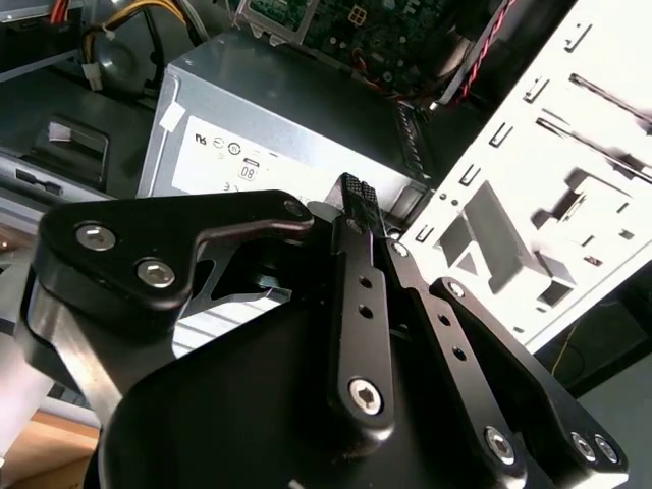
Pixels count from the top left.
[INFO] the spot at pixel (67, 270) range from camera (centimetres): 6.8
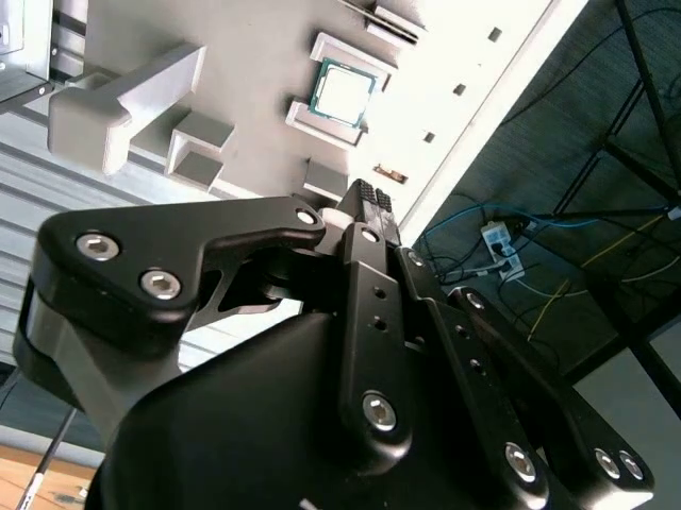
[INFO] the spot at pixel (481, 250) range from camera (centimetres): 137.8
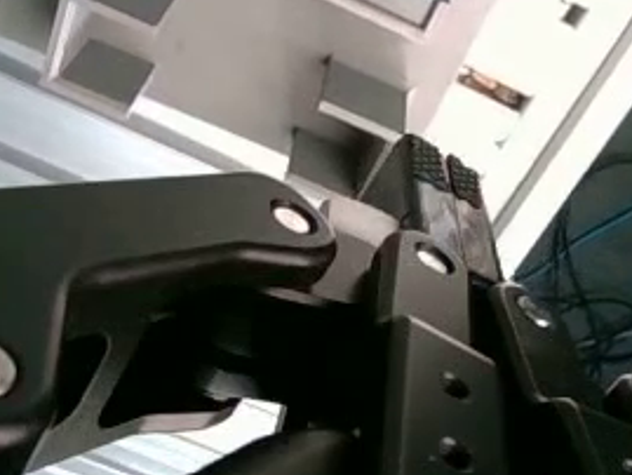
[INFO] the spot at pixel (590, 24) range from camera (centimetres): 35.4
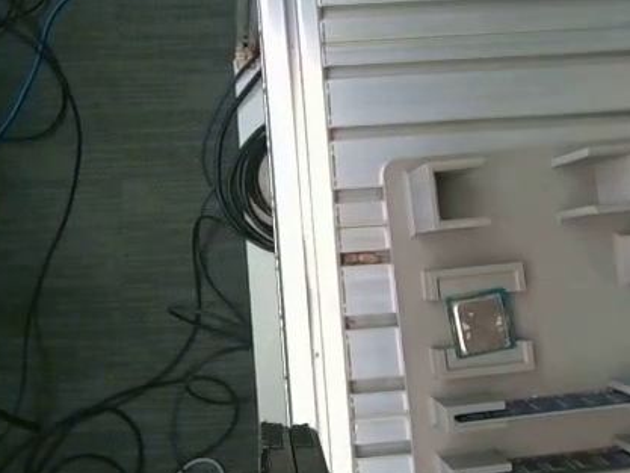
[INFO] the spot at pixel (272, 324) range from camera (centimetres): 109.5
